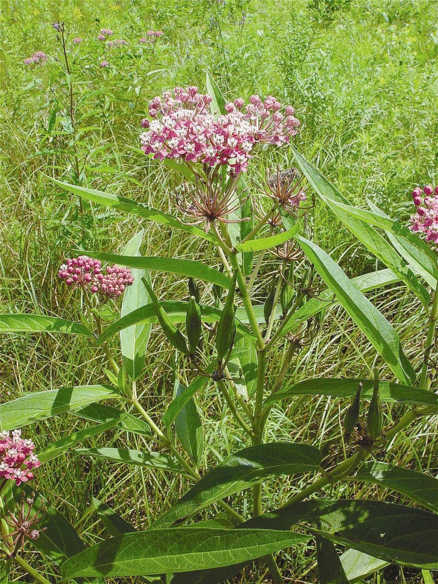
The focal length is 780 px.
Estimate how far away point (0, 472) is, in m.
0.538
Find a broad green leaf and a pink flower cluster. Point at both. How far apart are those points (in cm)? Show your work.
Broad green leaf: at (176, 551), depth ~ 45.4 cm
Pink flower cluster: at (212, 133), depth ~ 49.4 cm
Offset across the image ~ 25.3 cm
Depth offset = 49.4 - 45.4 = 4.0 cm
Straight-line distance = sqrt(offset across the image**2 + depth offset**2) = sqrt(25.3**2 + 4.0**2) = 25.6 cm
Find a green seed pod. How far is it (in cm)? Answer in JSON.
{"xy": [226, 325], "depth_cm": 47.4}
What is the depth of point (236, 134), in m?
0.499
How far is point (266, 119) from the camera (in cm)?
55.7
